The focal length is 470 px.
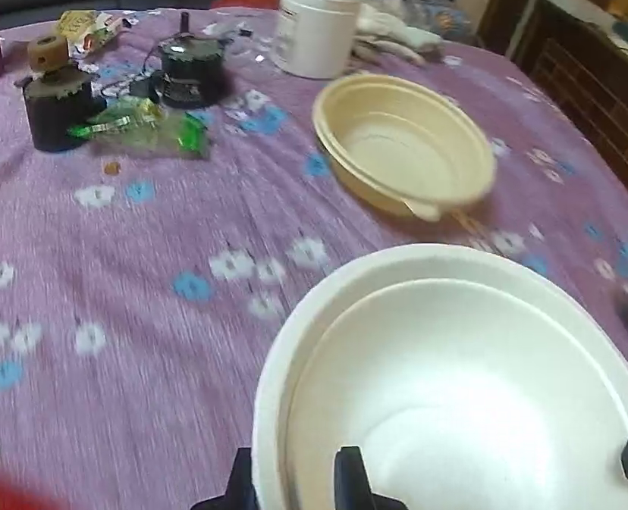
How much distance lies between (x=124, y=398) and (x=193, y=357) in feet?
0.143

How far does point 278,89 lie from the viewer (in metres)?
0.459

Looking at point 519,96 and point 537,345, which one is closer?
point 537,345

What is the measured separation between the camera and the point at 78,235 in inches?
11.12

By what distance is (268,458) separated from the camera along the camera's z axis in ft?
0.322

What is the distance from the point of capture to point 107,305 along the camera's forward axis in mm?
251

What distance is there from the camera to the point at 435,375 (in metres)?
0.161

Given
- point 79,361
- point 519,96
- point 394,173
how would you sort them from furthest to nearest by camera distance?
point 519,96 > point 394,173 > point 79,361

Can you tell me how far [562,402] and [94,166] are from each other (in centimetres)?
34.3

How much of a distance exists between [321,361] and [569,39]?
141.9 cm

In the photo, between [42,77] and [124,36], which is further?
[124,36]

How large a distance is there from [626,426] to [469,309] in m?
0.076

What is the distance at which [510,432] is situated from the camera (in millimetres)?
157

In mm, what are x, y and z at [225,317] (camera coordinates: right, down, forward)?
(-50, 35, 261)

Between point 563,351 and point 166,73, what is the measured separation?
38.0cm

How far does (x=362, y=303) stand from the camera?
0.466ft

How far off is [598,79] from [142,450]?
1314 mm

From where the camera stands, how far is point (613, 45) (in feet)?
3.114

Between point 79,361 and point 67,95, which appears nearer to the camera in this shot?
point 79,361

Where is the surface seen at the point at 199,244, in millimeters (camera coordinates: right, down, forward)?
(-73, -8, 296)

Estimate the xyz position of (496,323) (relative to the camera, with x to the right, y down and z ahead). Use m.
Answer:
(0.069, 0.024, 0.166)

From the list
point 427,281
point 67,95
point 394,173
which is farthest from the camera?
point 394,173

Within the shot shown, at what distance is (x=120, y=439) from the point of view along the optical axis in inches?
7.88
